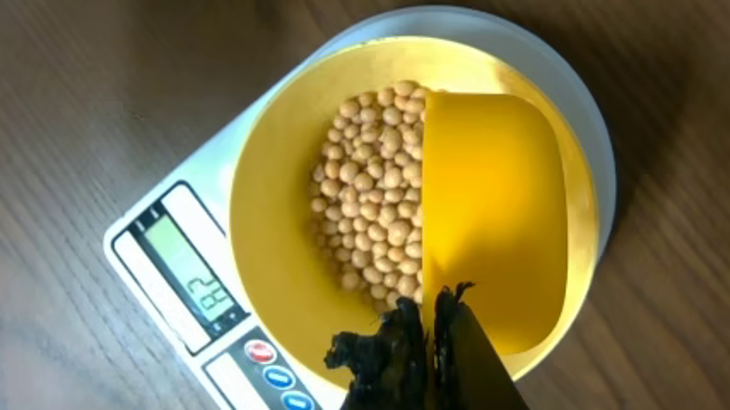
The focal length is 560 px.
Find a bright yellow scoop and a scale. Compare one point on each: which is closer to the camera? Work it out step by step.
Bright yellow scoop: pixel (494, 178), depth ~ 12.1 cm
Scale: pixel (168, 248), depth ~ 25.7 cm
Comparison: 12.1 < 25.7
Answer: bright yellow scoop
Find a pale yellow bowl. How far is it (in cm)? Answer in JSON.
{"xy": [305, 308], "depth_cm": 20.0}
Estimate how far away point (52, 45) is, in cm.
27.5
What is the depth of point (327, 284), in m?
0.215
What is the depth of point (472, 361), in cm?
7.3
